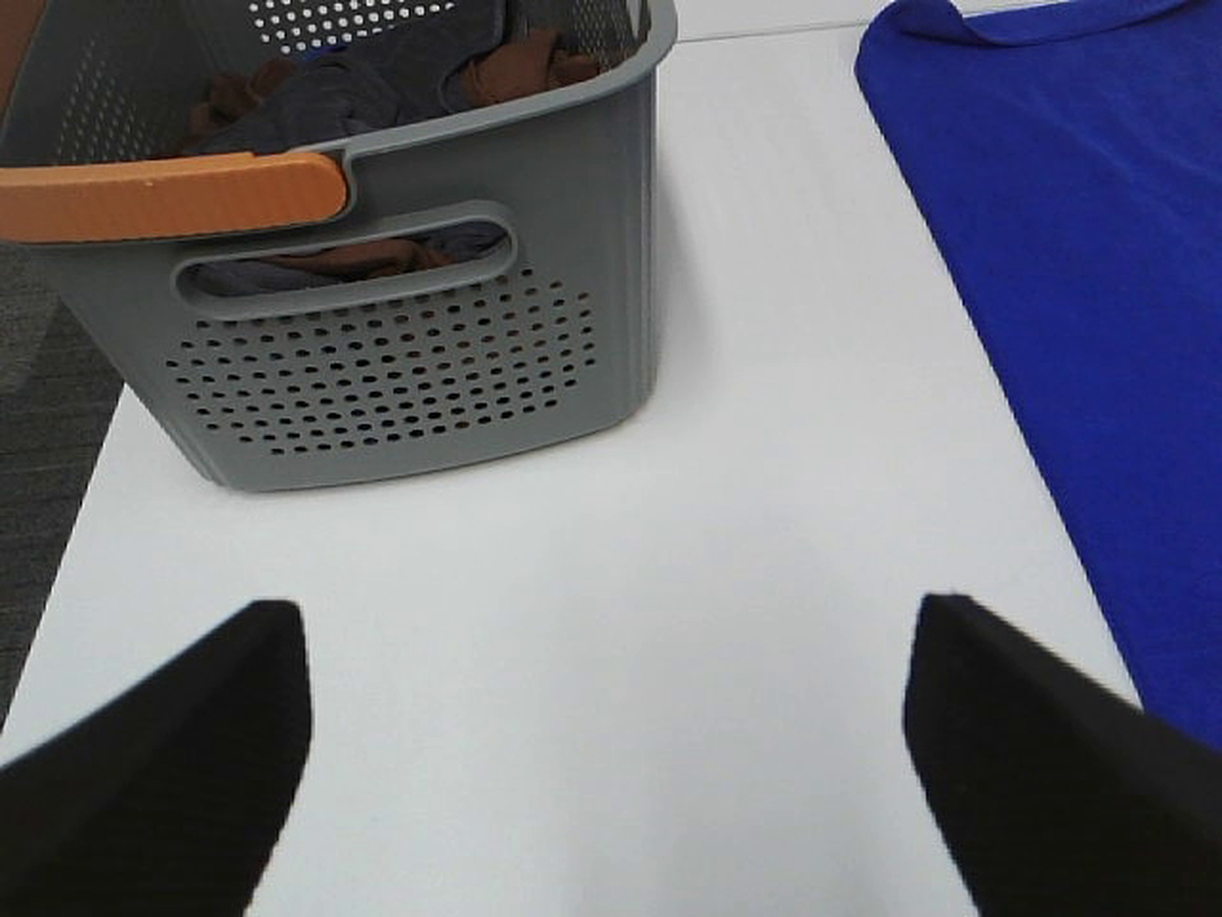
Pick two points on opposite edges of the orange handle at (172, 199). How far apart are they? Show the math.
Actual size: about 2.5 cm
Endpoints: (170, 159), (175, 237)
Size in the image = sqrt((175 - 170)^2 + (237 - 159)^2) = 78 px
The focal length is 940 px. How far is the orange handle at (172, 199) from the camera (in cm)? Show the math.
Distance = focal length * actual size / size in the image = 940 * 2.5 / 78 = 30.1 cm
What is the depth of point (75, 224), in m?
0.304
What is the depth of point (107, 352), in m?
0.371
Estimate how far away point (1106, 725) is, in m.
0.086
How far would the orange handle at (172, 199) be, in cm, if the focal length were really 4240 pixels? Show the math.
Distance = focal length * actual size / size in the image = 4240 * 2.5 / 78 = 135.9 cm
